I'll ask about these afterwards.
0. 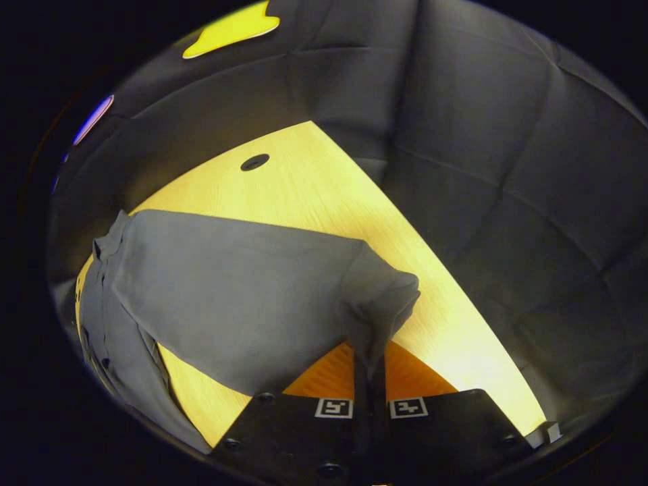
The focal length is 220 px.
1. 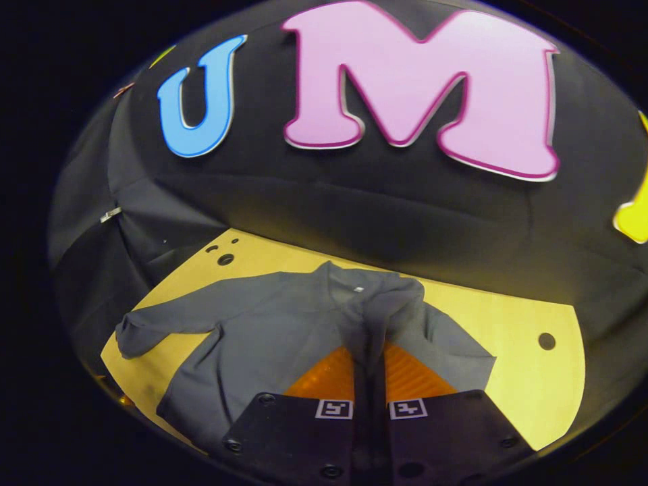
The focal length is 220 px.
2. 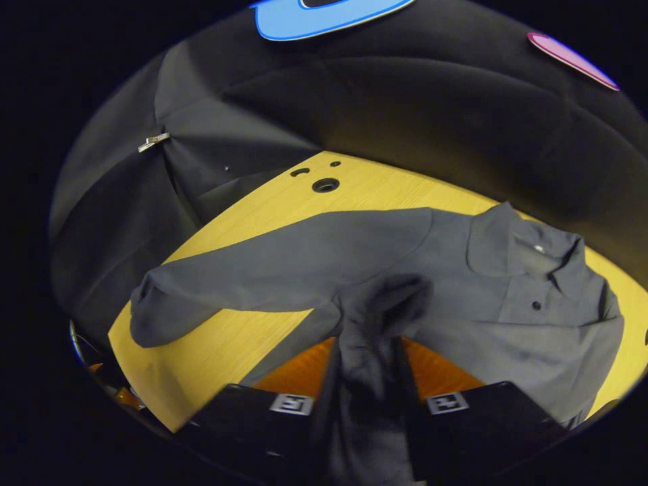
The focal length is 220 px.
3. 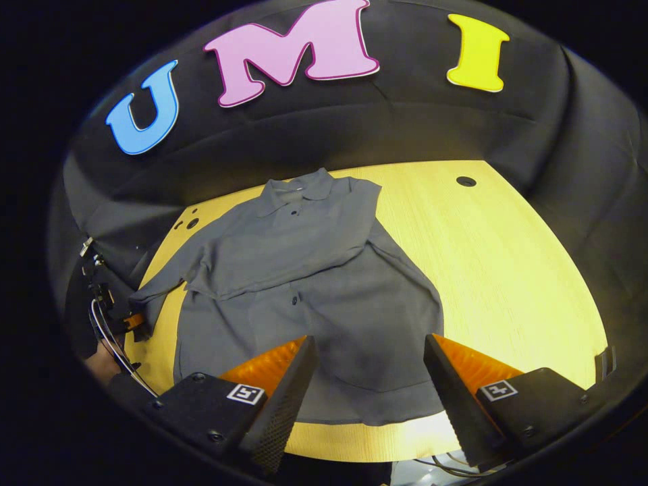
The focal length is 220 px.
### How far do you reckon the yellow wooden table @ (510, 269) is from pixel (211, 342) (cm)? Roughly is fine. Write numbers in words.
fifty-two centimetres

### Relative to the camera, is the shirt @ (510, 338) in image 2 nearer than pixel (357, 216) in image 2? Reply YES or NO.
YES

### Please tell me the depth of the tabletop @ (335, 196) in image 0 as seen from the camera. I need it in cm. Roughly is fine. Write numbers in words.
twenty-five centimetres

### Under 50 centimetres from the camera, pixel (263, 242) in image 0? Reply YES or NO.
YES

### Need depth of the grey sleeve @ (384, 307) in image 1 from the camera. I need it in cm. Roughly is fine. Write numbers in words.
fifteen centimetres

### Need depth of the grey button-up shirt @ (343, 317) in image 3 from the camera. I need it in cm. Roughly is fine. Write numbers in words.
twenty-eight centimetres

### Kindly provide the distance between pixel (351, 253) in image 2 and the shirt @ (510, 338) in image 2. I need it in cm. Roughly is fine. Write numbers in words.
twenty-one centimetres

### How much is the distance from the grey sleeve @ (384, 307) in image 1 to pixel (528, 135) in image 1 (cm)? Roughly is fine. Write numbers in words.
twenty-seven centimetres

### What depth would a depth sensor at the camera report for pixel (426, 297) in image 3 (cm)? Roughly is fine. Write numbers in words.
twenty-seven centimetres

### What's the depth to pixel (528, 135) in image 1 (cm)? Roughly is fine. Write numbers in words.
thirteen centimetres

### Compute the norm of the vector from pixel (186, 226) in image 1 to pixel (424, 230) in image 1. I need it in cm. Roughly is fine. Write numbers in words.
seventy-seven centimetres

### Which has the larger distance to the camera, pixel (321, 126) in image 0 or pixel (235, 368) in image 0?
pixel (321, 126) in image 0

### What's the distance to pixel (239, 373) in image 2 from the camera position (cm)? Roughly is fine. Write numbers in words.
nineteen centimetres

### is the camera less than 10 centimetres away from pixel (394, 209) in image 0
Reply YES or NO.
NO

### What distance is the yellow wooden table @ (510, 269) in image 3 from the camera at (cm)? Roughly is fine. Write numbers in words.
twenty-six centimetres

